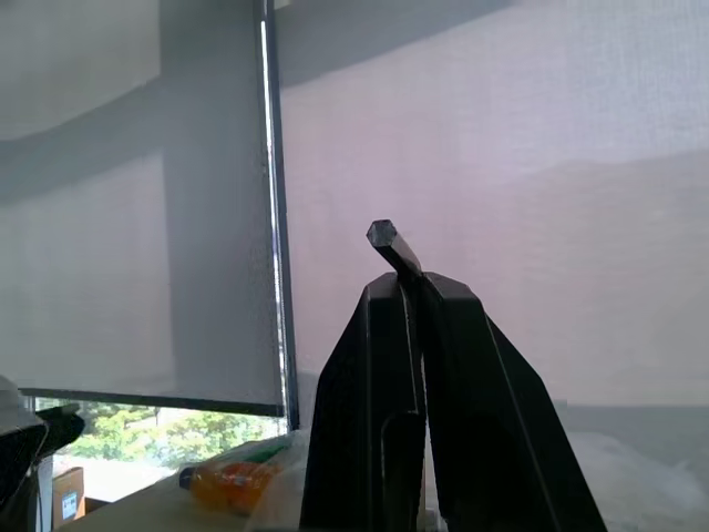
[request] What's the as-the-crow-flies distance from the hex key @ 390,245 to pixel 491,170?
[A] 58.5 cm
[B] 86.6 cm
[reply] [A] 58.5 cm
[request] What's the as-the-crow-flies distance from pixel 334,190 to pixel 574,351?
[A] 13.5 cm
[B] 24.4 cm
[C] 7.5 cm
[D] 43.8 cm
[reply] [D] 43.8 cm
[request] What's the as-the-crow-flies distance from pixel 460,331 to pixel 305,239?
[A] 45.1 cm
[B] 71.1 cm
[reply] [B] 71.1 cm
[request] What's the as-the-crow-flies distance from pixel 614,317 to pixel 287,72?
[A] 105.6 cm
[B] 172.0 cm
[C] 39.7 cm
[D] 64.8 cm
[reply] [D] 64.8 cm
